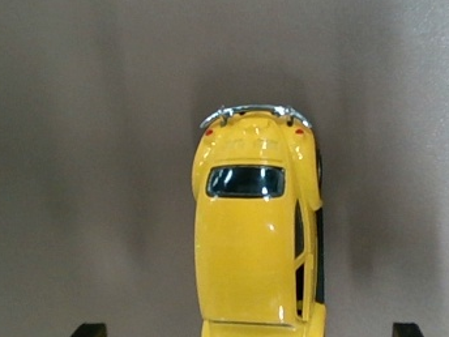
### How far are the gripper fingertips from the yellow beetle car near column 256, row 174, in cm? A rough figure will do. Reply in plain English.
The gap between the jaw tips and the yellow beetle car near column 256, row 174 is about 5 cm.

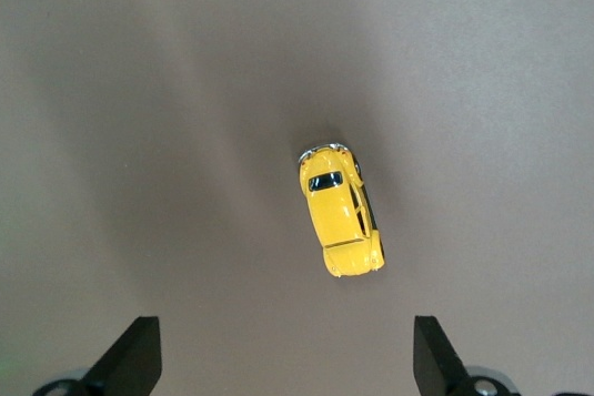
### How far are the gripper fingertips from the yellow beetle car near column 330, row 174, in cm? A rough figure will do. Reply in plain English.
The gap between the jaw tips and the yellow beetle car near column 330, row 174 is about 16 cm.

